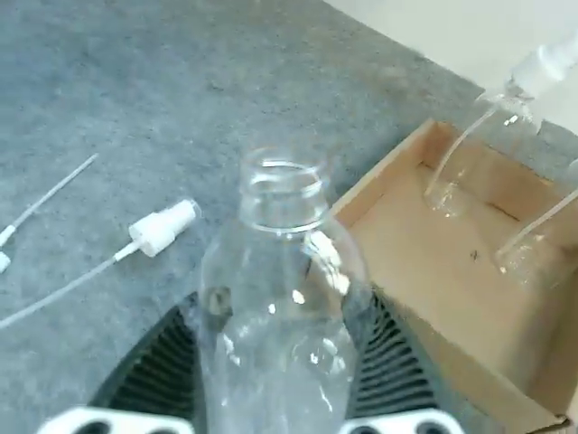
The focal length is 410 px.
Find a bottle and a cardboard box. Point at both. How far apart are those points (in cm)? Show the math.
Bottle: pixel (502, 117), depth ≈ 24.4 cm
Cardboard box: pixel (500, 339), depth ≈ 24.5 cm
Gap in the image plane ≈ 13.2 cm
Depth gap = 24.5 - 24.4 = 0.1 cm
Distance = √(gap in the image plane² + depth gap²) = √(13.2² + 0.1²) = 13.2 cm
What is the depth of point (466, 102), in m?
0.401
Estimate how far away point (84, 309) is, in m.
0.224
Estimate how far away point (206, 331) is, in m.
0.104
